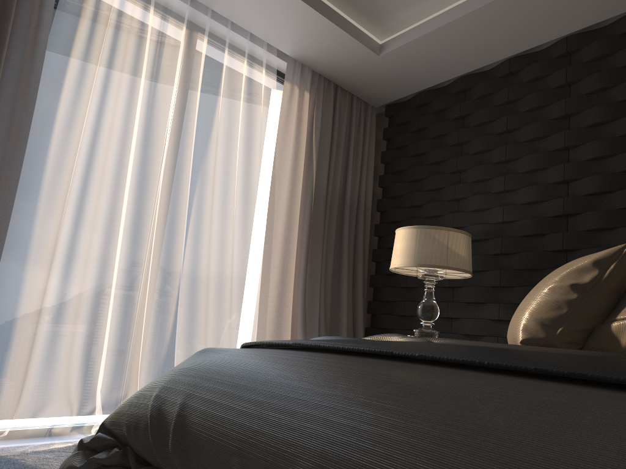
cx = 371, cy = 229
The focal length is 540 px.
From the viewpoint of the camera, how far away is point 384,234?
4.13 m

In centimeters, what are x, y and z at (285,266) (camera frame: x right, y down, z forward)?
(-58, 25, 360)

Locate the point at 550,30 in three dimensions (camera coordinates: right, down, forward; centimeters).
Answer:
(106, -118, 319)

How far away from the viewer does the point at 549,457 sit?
596 mm

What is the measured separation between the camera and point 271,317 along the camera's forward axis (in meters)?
3.52

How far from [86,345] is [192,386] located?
5.78ft

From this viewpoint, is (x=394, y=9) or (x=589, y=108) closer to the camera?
(x=589, y=108)

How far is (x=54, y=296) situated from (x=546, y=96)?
289 cm

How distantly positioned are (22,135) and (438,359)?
7.64 ft

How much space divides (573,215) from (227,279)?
6.76 feet

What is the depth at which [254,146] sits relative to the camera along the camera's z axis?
138 inches

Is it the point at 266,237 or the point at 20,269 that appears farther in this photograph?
the point at 266,237

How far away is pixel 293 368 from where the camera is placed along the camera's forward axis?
109cm

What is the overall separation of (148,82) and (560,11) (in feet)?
7.70

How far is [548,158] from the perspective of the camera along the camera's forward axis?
316 centimetres

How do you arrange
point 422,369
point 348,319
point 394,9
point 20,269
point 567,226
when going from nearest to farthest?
point 422,369 → point 20,269 → point 567,226 → point 394,9 → point 348,319

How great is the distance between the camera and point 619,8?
2.93 meters

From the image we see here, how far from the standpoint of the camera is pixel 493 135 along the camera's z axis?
3.50 meters

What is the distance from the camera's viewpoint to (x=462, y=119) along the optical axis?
378 cm

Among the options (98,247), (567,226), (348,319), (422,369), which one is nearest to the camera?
(422,369)

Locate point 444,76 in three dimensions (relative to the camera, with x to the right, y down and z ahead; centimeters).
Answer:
(52, -109, 384)

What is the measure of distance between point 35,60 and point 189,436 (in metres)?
2.21

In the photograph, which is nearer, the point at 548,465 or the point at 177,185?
the point at 548,465
